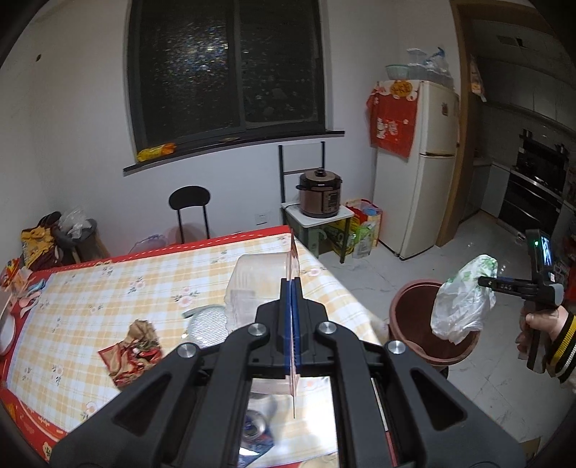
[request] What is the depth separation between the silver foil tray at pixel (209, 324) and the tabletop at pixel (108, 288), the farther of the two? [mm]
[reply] 179 millimeters.
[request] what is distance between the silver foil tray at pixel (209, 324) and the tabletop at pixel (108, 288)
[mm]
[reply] 458 millimeters.
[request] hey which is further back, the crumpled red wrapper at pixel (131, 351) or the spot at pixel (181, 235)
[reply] The spot at pixel (181, 235).
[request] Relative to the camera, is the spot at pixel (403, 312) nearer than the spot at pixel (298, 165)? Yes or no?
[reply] Yes.
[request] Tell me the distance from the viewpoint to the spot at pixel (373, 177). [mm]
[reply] 1903 millimeters.
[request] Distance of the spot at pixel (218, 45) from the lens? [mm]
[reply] 1044 millimeters.
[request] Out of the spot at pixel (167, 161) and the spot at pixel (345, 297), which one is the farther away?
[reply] The spot at pixel (167, 161).
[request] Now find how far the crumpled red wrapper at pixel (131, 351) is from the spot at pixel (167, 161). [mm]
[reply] 1211 millimeters.
